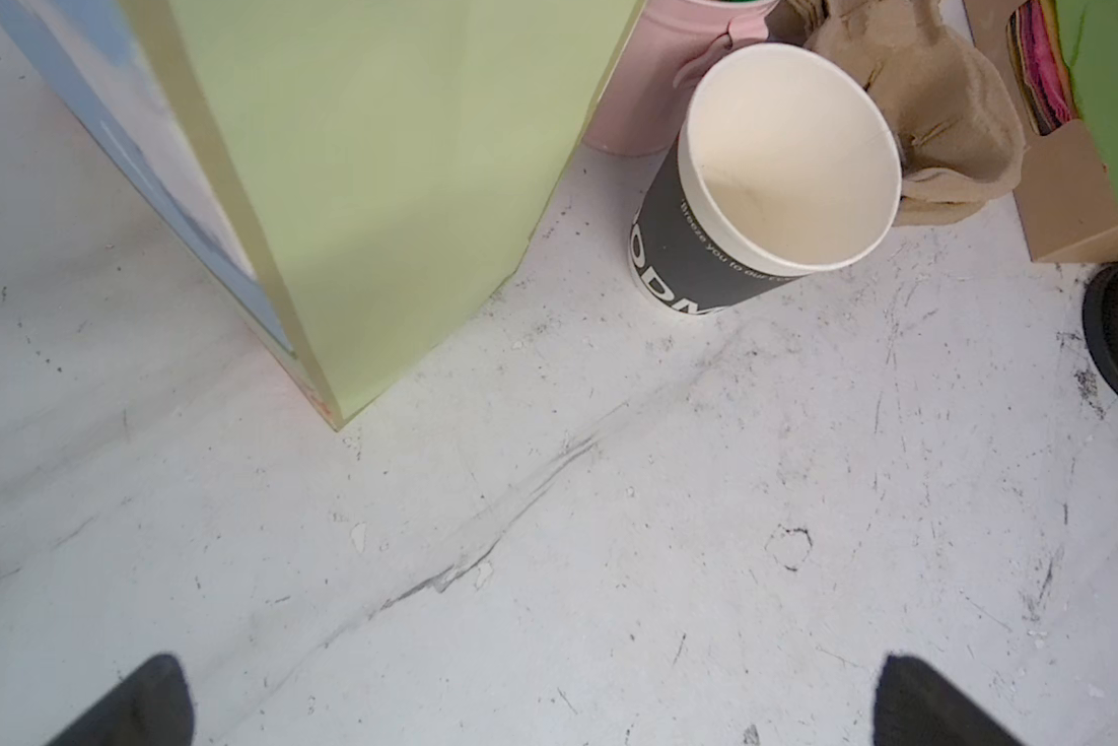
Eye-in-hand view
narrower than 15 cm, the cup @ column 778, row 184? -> yes
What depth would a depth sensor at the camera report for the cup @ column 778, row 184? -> 32.5 cm
